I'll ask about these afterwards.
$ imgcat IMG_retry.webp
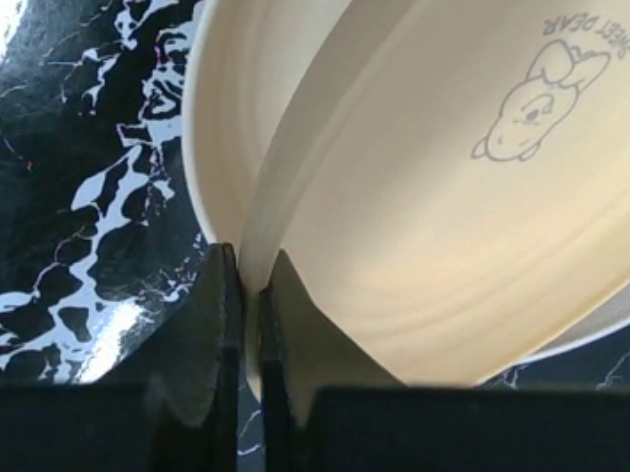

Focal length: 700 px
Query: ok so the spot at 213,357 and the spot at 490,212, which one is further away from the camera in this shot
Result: The spot at 490,212.
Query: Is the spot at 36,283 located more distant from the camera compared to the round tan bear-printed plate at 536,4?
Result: Yep.
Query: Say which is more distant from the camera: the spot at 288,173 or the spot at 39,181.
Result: The spot at 39,181.
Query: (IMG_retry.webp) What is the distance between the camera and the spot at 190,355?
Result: 86 mm.
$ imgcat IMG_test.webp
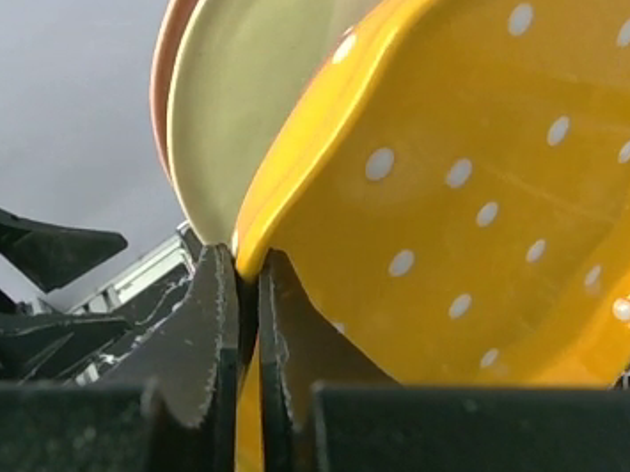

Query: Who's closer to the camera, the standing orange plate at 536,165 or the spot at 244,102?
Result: The standing orange plate at 536,165.
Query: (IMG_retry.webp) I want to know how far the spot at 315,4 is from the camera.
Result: 185 mm.
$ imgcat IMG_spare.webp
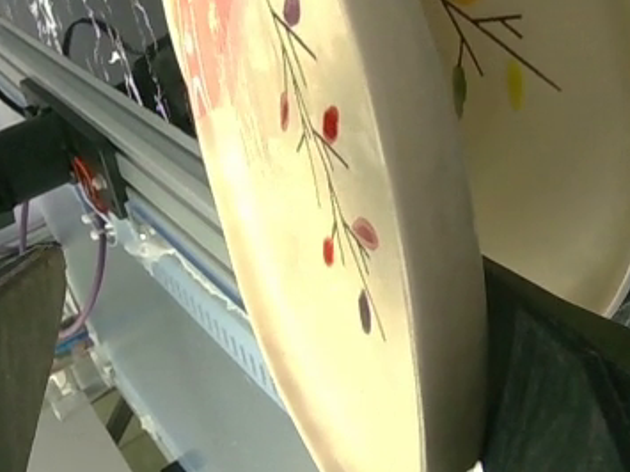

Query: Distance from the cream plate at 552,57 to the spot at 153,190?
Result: 349 mm.
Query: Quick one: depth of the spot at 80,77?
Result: 479 mm.
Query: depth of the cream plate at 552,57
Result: 153 mm.
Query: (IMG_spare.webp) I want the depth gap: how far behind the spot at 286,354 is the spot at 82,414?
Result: 2533 mm.
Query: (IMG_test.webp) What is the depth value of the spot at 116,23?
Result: 703 mm.
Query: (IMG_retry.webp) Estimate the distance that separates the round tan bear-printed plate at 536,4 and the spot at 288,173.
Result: 65 mm.
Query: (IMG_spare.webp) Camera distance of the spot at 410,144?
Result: 102 mm.
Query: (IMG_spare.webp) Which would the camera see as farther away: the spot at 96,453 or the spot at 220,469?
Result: The spot at 96,453.
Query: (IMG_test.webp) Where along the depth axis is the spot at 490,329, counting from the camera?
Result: 237 mm.
